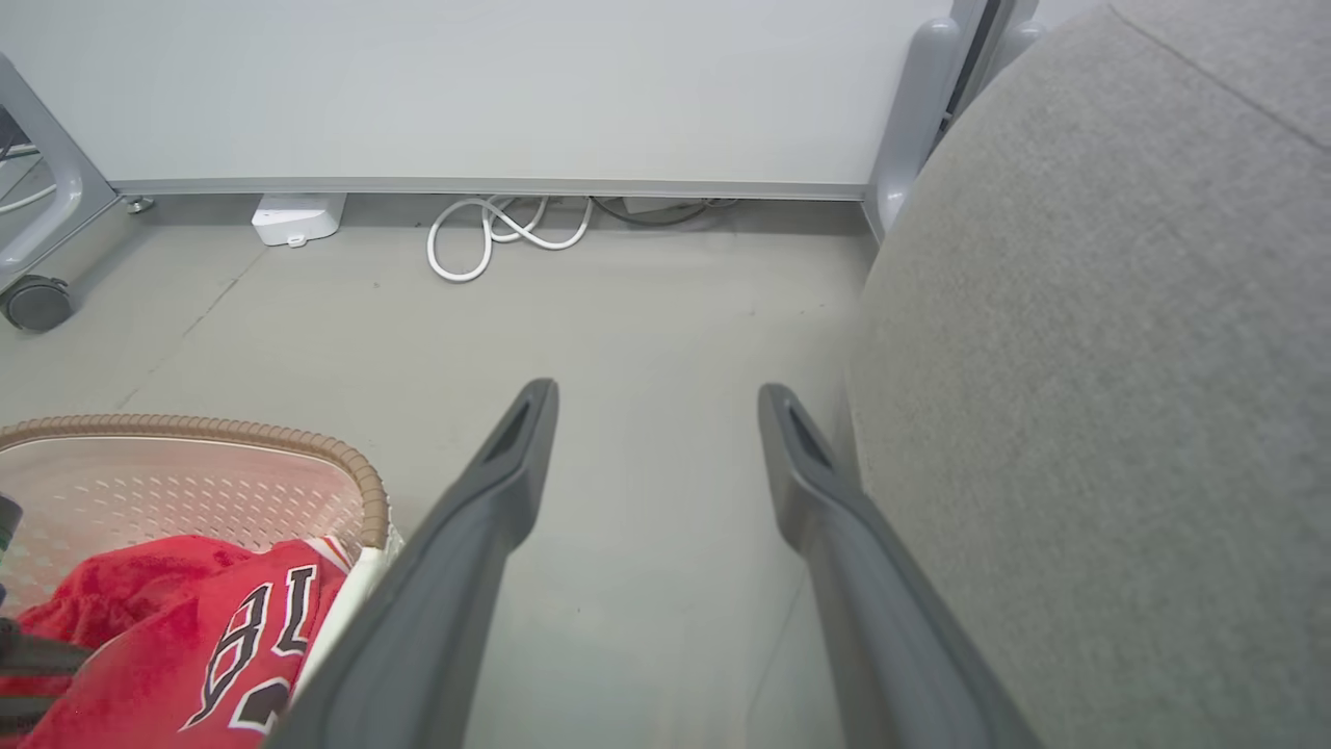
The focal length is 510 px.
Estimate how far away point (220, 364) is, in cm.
50.8
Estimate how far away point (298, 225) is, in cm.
62.6
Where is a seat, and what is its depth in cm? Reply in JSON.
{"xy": [1092, 365], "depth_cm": 13.1}
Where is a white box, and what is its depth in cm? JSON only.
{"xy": [296, 220], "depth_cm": 62.2}
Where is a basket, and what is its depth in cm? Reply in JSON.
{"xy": [261, 437], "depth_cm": 27.2}
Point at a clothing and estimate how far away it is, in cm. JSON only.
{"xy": [178, 624], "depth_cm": 24.6}
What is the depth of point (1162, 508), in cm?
10.6
